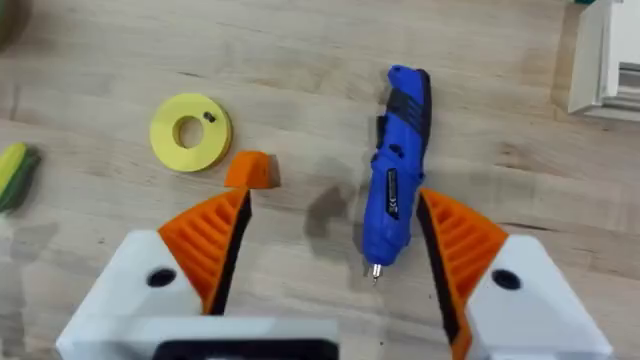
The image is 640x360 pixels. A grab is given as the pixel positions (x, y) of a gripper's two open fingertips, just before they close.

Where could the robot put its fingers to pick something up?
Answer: [[360, 161], [434, 170]]

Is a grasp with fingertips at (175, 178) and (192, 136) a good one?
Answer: Yes

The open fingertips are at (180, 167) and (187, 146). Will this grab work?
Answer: No

